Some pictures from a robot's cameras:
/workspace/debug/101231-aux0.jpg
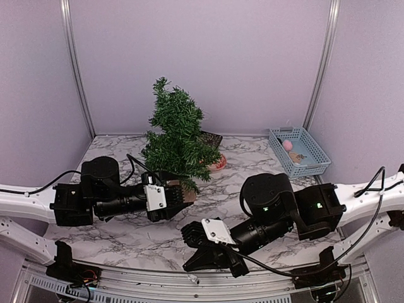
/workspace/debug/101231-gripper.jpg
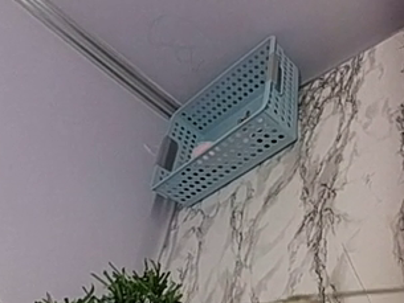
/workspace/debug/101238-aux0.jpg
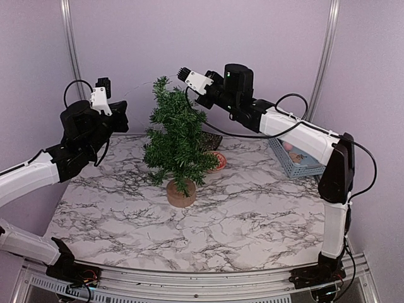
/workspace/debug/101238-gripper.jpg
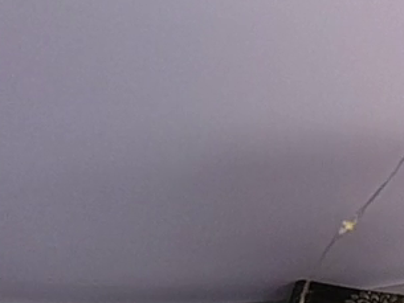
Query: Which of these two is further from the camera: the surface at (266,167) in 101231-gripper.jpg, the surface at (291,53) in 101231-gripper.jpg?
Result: surface at (291,53) in 101231-gripper.jpg
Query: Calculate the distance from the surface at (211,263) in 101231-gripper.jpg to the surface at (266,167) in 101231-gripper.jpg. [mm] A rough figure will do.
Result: 172
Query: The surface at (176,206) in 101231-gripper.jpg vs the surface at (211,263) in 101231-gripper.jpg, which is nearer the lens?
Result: surface at (211,263) in 101231-gripper.jpg
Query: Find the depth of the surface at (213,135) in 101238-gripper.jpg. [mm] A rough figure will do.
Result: 521
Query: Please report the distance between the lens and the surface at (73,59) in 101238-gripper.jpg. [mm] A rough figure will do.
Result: 470
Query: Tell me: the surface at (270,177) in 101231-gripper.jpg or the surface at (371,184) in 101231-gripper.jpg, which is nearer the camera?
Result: surface at (371,184) in 101231-gripper.jpg
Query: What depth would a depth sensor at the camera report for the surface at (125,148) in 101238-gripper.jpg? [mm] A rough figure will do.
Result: 518
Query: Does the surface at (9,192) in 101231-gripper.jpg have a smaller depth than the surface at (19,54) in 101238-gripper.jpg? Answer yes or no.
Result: no
